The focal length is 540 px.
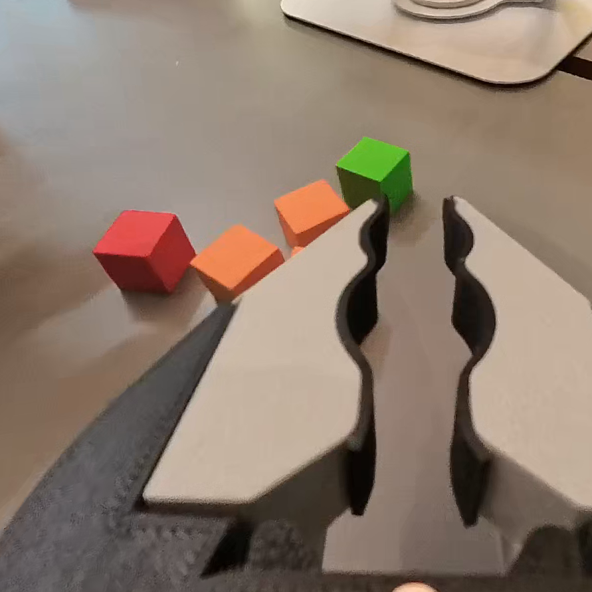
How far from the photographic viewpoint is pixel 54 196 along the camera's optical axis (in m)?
0.32

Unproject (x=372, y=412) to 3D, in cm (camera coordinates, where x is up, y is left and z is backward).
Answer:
(-1.6, -1.2, -7.7)

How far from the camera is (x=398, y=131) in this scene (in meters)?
0.29

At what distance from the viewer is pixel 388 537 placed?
169 millimetres

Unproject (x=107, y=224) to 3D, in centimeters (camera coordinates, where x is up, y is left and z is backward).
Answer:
(3.7, 8.8, -29.1)

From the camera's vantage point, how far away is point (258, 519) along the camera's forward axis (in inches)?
2.68

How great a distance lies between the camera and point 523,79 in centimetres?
28.9

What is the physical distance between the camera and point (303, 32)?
1.251 feet

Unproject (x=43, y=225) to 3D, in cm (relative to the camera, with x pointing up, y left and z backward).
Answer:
(3.7, 12.0, -30.2)

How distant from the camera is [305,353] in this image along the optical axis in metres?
0.09

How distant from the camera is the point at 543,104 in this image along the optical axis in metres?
0.28

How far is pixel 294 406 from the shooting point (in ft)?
0.26
